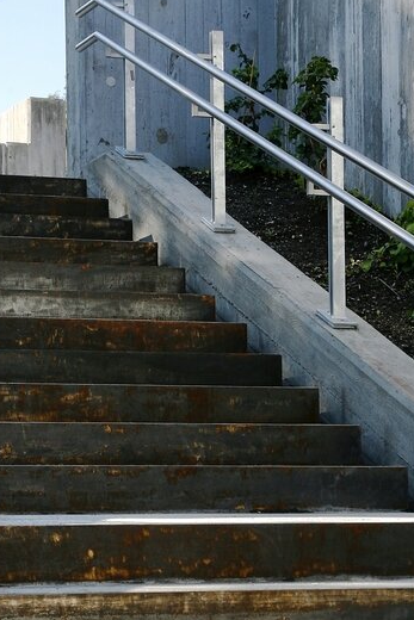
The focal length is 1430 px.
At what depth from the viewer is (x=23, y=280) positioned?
235 inches

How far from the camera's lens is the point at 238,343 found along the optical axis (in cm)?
578

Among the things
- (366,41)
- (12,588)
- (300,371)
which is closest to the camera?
(12,588)

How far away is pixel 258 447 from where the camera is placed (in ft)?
15.9

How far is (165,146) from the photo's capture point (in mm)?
8668

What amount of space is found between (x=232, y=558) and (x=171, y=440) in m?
1.05

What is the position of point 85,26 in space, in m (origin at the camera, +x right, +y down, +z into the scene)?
(-0.71, -1.66, 8.40)

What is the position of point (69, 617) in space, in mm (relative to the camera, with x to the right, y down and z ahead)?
(-320, 717, 3316)

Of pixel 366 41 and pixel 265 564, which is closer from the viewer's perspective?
pixel 265 564

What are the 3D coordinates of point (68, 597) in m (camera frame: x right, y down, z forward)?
(-0.32, 0.67, 3.32)

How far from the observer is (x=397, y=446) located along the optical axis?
4871 mm

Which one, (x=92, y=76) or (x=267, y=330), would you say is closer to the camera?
(x=267, y=330)

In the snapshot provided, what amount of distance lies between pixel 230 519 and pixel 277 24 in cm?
577

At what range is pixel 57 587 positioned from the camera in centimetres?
347

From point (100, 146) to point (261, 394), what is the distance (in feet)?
11.7

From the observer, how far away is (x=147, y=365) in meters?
5.27

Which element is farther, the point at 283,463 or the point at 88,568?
the point at 283,463

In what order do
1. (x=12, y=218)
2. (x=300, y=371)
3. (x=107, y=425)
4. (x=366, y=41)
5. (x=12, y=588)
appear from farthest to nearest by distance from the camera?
(x=366, y=41), (x=12, y=218), (x=300, y=371), (x=107, y=425), (x=12, y=588)

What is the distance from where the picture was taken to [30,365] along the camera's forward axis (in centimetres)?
507

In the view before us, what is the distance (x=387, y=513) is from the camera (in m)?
4.46

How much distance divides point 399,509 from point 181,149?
442 centimetres

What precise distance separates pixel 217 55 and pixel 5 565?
3.32 m

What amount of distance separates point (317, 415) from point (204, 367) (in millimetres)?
463
